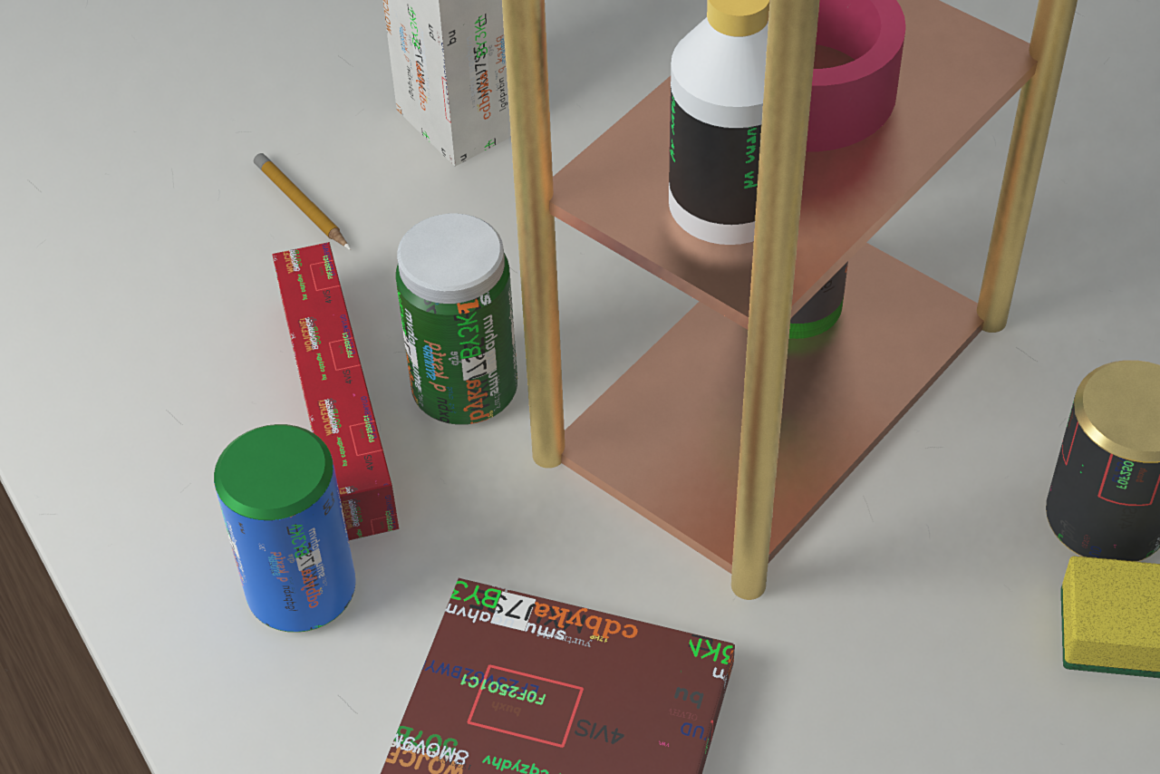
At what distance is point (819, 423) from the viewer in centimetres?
124.3

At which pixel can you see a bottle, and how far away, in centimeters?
[718,121], 97.1 centimeters

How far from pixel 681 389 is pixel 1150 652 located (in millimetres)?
332

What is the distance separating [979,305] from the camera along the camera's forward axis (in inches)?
50.87

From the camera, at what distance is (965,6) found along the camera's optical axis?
150.8 centimetres

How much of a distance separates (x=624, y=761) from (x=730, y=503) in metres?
0.19

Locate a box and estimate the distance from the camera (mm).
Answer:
(335,386), 1223 mm

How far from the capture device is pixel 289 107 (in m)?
1.45

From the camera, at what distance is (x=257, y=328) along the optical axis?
131.7 cm

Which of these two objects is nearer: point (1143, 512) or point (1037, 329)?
point (1143, 512)

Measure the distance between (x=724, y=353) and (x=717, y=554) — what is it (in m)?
0.16

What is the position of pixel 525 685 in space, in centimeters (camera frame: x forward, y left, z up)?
(111.4, 3.1, -16.8)

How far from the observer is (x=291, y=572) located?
3.651 feet

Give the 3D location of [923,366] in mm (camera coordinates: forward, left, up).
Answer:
(1271, -221, 13)

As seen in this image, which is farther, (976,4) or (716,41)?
(976,4)

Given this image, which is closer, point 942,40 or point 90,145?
point 942,40

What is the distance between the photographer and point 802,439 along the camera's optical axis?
1236 mm

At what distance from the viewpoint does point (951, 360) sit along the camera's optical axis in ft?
4.20

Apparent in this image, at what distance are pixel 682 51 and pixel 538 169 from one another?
0.356 ft
